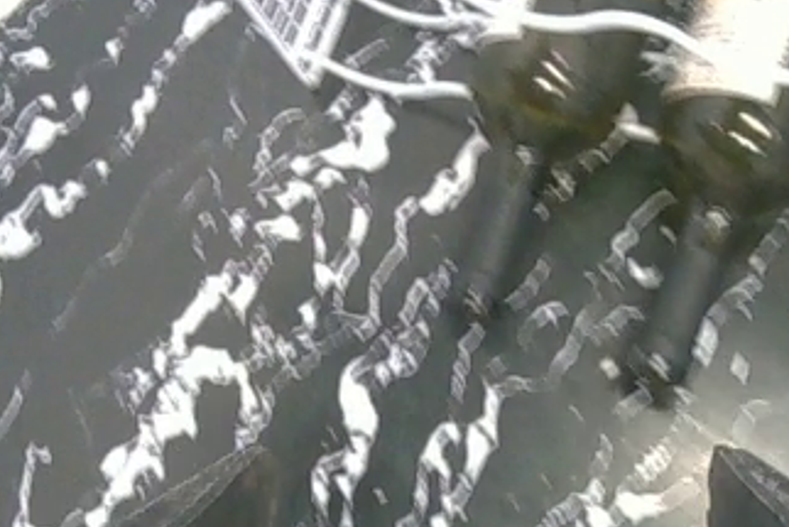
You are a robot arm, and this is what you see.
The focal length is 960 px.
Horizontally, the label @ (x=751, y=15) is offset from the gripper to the right.
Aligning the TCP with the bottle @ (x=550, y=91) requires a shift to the right.
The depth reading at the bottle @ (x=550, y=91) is 41.8 cm.
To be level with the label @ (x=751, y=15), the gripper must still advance 27.2 cm.
